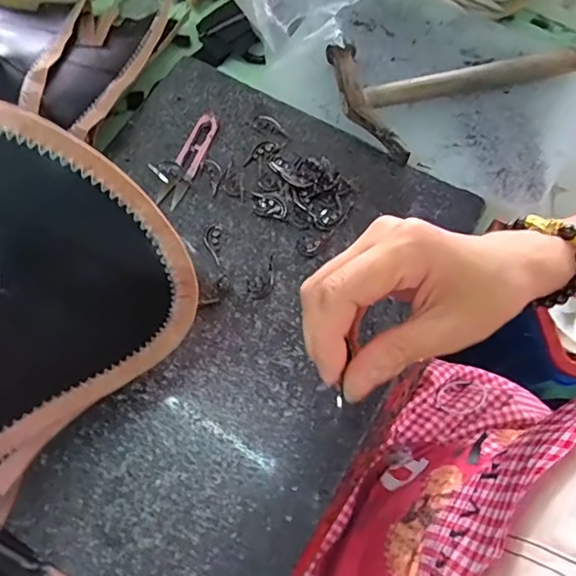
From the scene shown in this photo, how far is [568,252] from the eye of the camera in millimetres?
278

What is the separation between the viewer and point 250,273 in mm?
455

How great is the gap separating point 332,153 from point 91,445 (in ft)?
1.066

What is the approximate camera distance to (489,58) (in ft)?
1.766

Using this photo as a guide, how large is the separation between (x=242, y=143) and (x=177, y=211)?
9.2 centimetres

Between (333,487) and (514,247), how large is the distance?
22.9 cm

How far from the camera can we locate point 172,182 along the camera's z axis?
480 mm

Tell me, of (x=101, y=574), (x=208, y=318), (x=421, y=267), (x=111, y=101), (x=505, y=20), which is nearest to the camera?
(x=421, y=267)

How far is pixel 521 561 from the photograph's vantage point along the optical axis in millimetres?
231

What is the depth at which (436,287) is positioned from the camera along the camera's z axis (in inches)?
9.13

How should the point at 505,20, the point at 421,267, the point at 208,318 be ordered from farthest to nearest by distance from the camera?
the point at 505,20 > the point at 208,318 > the point at 421,267

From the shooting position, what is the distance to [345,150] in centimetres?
49.7

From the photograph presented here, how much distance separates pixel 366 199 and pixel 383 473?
25.0 cm

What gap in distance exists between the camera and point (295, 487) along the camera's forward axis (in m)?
0.394

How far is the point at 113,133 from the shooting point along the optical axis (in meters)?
0.502

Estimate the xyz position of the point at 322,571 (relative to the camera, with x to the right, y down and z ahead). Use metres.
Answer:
(0.030, 0.248, 0.461)

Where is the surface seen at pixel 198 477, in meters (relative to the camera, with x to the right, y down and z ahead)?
(-0.068, 0.142, 0.397)

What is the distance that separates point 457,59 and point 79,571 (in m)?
0.565

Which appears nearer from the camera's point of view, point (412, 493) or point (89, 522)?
point (89, 522)

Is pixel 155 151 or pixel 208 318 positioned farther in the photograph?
pixel 155 151

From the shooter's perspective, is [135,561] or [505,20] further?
[505,20]

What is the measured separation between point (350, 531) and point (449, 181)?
333 mm

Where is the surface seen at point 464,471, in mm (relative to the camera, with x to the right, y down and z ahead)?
(145, 151, 433)
